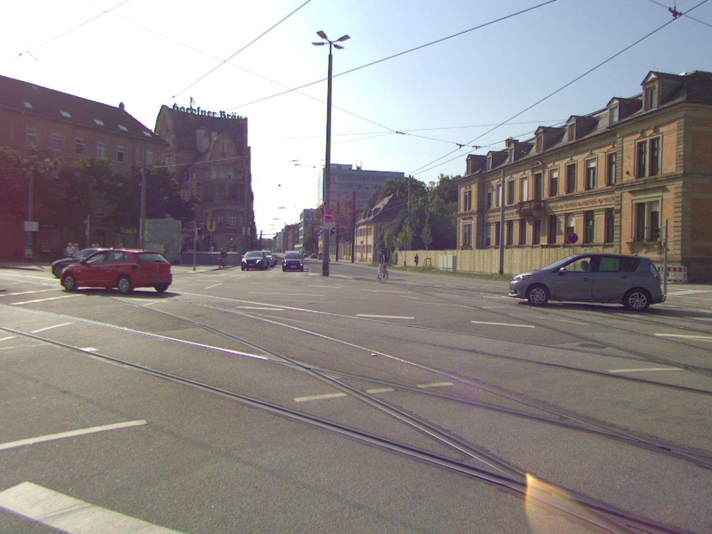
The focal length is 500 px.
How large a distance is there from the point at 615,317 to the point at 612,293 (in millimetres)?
2856

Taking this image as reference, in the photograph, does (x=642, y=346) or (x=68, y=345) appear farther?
(x=642, y=346)

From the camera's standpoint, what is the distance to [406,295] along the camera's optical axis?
16.7 m

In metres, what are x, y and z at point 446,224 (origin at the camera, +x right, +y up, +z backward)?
(13.25, 6.03, -72.17)

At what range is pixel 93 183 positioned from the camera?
56334 mm

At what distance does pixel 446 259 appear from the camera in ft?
147

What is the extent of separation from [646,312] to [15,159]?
51443 mm

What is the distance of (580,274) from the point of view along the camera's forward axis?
1464cm

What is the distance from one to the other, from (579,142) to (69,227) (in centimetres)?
5054

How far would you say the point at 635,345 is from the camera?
807cm

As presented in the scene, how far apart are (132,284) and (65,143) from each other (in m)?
51.9

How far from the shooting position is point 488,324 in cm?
1022

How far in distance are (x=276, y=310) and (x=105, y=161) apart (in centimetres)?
4844

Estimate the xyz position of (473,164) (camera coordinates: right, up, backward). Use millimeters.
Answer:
(14635, 12278, -61509)

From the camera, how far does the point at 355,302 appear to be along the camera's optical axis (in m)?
13.8

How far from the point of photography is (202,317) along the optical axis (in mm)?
10385

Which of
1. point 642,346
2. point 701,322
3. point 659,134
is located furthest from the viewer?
point 659,134

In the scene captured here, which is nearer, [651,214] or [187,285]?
[187,285]

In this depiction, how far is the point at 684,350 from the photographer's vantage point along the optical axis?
7.73 m

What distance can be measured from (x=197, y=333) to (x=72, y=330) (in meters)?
2.05

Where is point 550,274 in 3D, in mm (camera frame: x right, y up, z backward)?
(5857, -229, -14960)

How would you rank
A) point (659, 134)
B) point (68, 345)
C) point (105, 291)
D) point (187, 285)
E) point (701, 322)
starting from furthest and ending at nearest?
1. point (659, 134)
2. point (187, 285)
3. point (105, 291)
4. point (701, 322)
5. point (68, 345)

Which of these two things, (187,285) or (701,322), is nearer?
(701,322)
